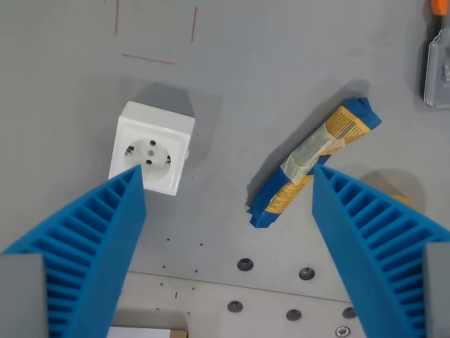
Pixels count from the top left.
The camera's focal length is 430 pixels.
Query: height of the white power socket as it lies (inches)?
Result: 2.0 in.
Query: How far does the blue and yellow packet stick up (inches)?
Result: 1.5 in.
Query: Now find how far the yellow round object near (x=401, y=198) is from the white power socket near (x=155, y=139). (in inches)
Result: 9.9 in.
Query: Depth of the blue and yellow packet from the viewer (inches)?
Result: 14.4 in.
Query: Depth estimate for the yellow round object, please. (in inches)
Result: 16.9 in.
